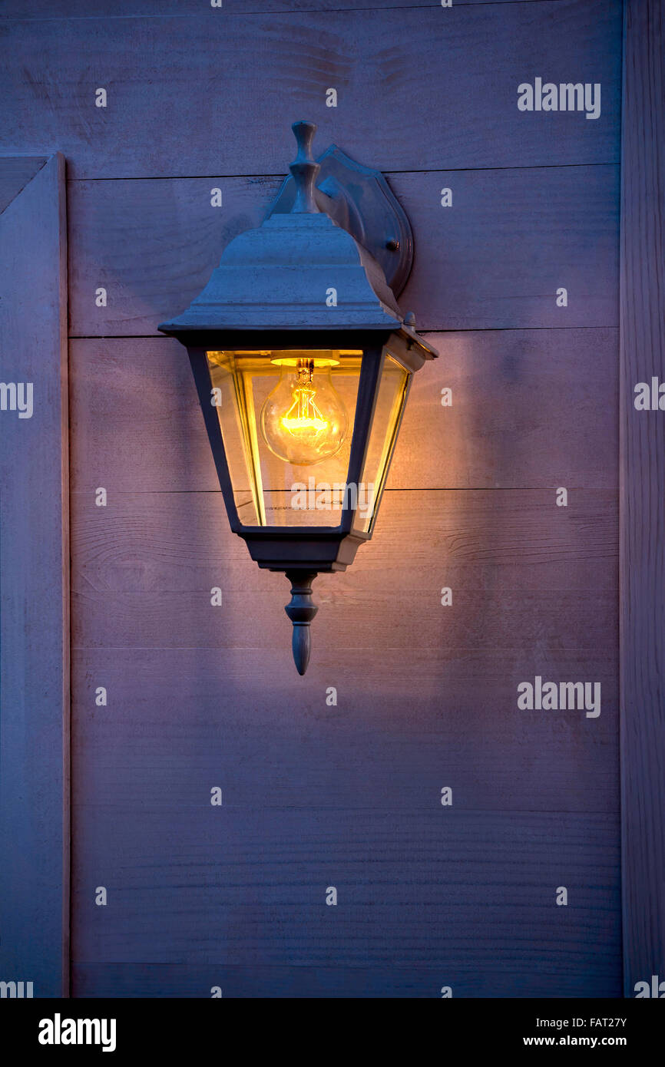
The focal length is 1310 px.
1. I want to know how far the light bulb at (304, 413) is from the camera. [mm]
around 870 millimeters
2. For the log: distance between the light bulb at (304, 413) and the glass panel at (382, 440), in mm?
around 58 millimeters
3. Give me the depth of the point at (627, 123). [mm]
around 978 millimeters
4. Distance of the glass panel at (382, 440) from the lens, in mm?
around 890 millimeters
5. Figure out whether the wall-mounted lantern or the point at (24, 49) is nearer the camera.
the wall-mounted lantern
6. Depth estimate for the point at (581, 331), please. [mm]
around 989 millimeters
